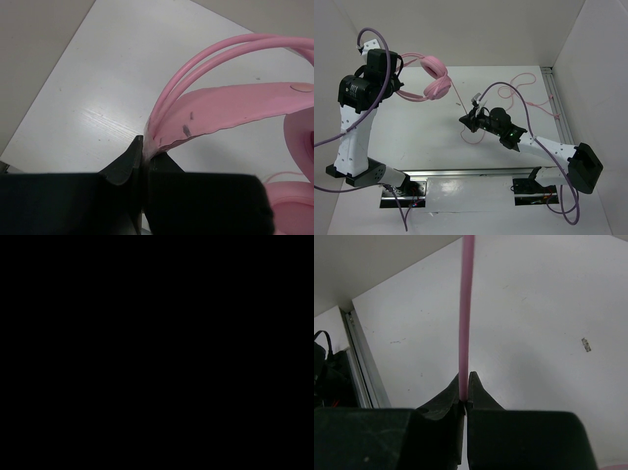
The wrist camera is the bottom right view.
The surface at (614,426) or the surface at (546,275): which one is farther away from the camera?
(A) the surface at (614,426)
(B) the surface at (546,275)

B

How far off is the surface at (474,335) from whoever took this picture?
(A) 44 cm
(B) 69 cm

A

how far apart the surface at (614,426) and the surface at (613,438)
(A) 3 cm
(B) 2 cm

B

I want to know how far the surface at (482,290) is from the camera.
(A) 32 cm
(B) 51 cm

B

